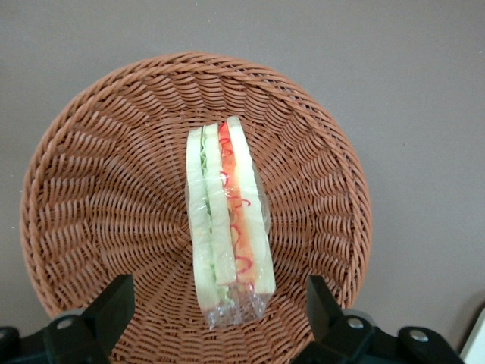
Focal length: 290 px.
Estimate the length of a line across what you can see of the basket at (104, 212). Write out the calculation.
Actual size ≈ 28.7 cm
Opposite edges: (21, 207), (369, 207)
Size in the image = 369 - 21 = 348 px
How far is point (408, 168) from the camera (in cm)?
29.7
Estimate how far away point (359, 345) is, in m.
0.09
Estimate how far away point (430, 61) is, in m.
0.28
